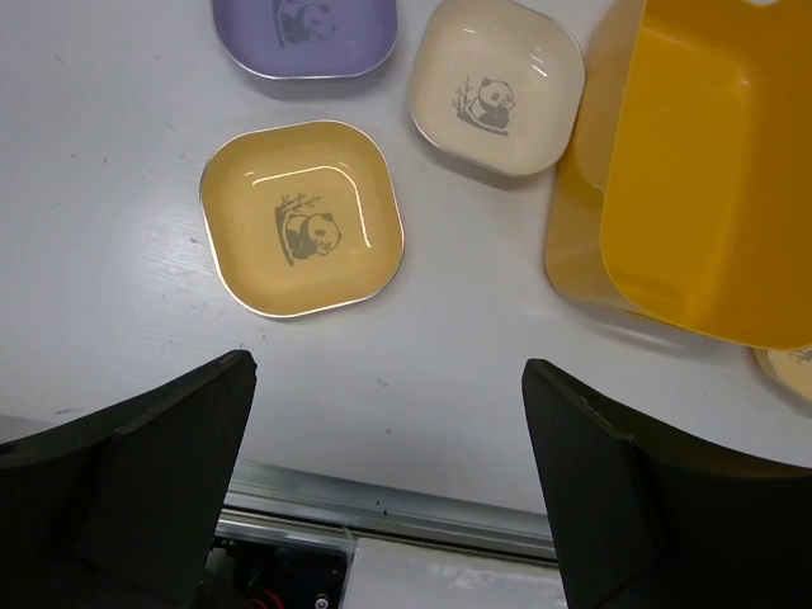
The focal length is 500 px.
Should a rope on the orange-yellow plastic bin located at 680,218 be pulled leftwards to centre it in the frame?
yes

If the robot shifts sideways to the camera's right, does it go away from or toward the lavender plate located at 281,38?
away from

